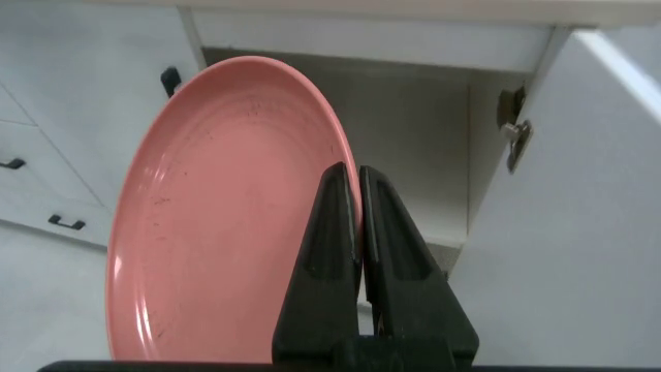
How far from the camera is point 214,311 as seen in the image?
16.1 centimetres

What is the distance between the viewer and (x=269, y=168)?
15.7 cm

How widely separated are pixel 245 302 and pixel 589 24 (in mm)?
317

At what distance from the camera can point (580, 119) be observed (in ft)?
0.77

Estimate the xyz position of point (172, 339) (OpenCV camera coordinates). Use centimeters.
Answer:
(-7.7, 7.8, 16.7)

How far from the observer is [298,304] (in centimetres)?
7.3

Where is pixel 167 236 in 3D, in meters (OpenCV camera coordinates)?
(-0.088, 0.029, 0.187)

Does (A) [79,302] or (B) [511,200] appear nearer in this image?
(B) [511,200]

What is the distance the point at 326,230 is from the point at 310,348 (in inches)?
1.29

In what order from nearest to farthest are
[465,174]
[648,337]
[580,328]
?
[648,337], [580,328], [465,174]

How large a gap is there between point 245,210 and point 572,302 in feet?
0.75

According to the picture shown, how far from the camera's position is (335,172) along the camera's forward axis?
0.11 meters

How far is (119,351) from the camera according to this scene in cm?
16.5

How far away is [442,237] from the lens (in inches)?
21.61

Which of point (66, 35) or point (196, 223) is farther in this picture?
point (66, 35)

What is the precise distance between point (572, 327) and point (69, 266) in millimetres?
1244

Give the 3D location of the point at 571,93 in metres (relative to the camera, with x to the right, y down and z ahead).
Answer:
(0.182, -0.067, 0.249)

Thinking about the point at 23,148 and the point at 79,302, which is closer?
the point at 23,148

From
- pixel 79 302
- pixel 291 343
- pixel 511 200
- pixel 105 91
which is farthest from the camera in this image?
pixel 79 302

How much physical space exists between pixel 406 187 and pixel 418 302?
22.53 inches

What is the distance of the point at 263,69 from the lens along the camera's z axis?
5.87 inches

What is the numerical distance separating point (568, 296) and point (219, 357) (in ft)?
0.77

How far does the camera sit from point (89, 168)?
0.65 metres
